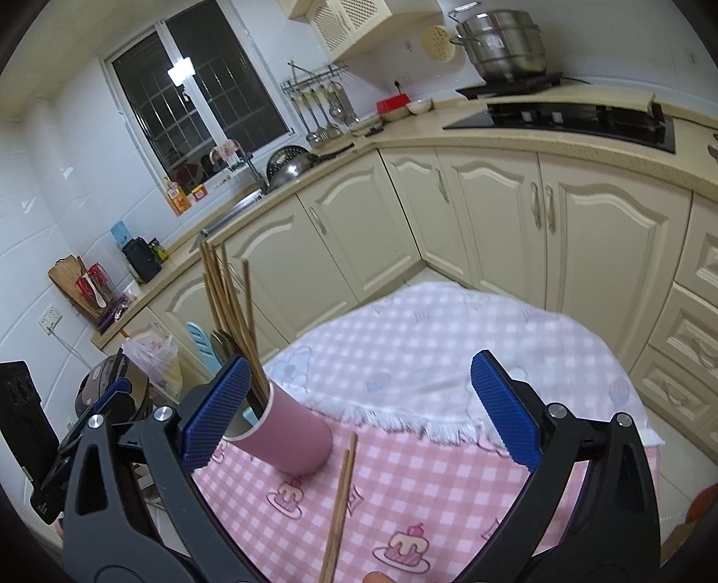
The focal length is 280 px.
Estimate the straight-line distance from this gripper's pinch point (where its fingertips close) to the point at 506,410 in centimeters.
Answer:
7.1

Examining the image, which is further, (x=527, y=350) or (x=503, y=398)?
(x=527, y=350)

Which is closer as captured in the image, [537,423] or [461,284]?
[537,423]

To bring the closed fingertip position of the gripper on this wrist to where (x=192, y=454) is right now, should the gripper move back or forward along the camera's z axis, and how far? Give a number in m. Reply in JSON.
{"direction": "back", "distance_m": 0.071}

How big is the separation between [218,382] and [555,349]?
0.988 ft

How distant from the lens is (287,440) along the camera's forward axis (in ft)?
0.723

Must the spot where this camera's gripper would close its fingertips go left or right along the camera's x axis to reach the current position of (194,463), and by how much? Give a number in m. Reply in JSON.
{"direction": "left", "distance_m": 0.051}

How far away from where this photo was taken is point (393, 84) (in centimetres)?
152.5

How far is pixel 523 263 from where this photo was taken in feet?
2.640

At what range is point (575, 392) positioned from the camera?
18.9cm

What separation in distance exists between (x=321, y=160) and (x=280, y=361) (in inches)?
41.12

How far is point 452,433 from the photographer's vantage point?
0.734 feet

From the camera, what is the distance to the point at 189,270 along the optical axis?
3.348 feet

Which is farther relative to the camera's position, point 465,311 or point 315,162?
point 315,162

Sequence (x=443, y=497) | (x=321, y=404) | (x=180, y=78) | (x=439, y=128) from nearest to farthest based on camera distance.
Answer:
(x=443, y=497) → (x=321, y=404) → (x=439, y=128) → (x=180, y=78)

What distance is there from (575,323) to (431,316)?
0.618 ft

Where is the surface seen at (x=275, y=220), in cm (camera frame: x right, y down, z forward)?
(-36.1, -23.4, 111.7)

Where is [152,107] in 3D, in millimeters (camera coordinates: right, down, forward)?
(-1286, -1039, 1096)

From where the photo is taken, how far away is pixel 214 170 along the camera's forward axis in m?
1.456

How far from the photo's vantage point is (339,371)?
0.352m

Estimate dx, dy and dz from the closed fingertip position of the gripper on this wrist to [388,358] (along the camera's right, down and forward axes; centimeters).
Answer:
(3.3, 6.5, 20.7)

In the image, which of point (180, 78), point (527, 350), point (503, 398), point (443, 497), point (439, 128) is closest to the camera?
point (503, 398)

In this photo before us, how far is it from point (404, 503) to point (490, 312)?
23.9 centimetres

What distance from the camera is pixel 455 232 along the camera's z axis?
107.7 centimetres

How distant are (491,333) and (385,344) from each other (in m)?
0.136

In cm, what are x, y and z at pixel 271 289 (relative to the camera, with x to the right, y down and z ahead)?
(-40.9, 6.1, 121.5)

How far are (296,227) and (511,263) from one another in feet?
2.863
